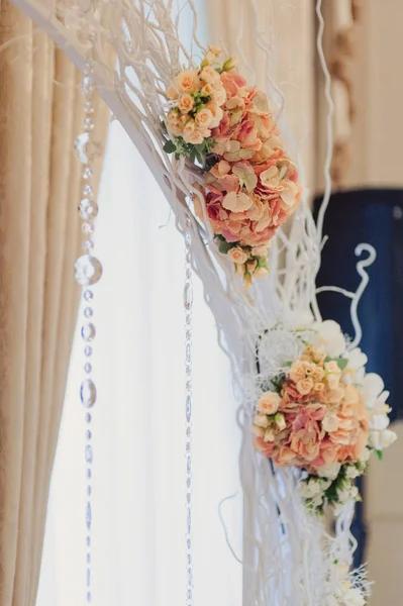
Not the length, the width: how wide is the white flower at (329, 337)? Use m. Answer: 0.08 metres
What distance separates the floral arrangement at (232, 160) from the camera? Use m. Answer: 1.54 metres
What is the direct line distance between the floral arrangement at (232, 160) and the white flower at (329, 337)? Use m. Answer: 0.48 metres
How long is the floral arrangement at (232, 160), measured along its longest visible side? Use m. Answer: 0.37 metres
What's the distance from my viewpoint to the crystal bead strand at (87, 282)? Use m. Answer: 1.56 metres
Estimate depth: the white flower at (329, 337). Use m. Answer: 1.85 metres
